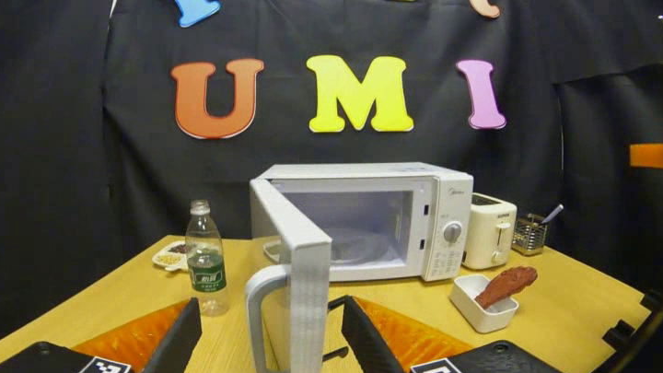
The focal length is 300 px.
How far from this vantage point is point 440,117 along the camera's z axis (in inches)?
36.56

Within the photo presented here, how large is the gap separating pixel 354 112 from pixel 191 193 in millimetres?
605

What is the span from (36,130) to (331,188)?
0.802m

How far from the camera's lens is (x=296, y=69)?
0.891 m

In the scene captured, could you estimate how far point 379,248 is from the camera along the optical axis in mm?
630

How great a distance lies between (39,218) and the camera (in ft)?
1.626

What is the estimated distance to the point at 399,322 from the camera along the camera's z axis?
0.122 metres

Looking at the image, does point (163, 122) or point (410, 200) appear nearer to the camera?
point (410, 200)

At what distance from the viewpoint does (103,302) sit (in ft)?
1.225

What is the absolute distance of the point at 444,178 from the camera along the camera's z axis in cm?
50.6

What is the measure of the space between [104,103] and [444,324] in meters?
1.152

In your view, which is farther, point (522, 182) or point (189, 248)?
point (522, 182)

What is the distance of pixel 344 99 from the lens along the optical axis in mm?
919

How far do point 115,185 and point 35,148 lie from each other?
0.335 metres

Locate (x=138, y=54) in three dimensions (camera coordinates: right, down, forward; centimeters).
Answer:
(-65.2, -52.4, 76.3)

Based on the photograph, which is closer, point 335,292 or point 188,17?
point 335,292

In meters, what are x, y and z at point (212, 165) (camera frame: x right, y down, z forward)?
(-0.372, -0.074, 0.865)

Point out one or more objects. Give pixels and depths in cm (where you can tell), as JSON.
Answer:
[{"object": "white microwave", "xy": [432, 206], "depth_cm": 52.5}, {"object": "water bottle", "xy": [205, 260]}, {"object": "white toaster", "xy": [489, 231], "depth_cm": 58.1}, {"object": "small white dish", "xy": [491, 320], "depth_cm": 36.0}]
